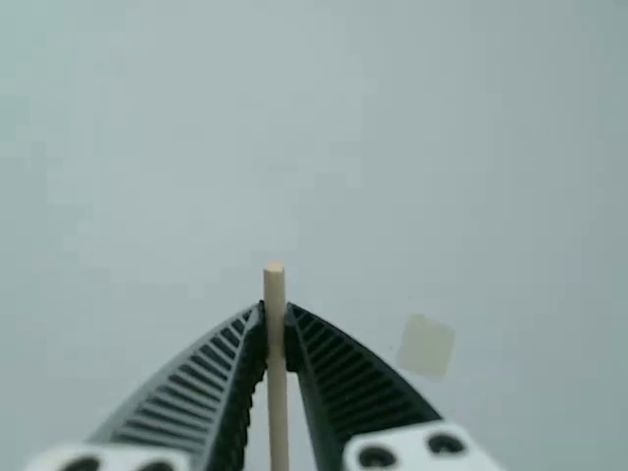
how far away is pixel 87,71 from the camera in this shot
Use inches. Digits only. 16.3
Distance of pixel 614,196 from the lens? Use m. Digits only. 0.500
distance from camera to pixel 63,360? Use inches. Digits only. 15.1
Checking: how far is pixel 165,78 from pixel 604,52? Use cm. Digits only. 48.5
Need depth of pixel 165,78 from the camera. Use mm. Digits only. 424
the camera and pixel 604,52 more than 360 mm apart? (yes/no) yes
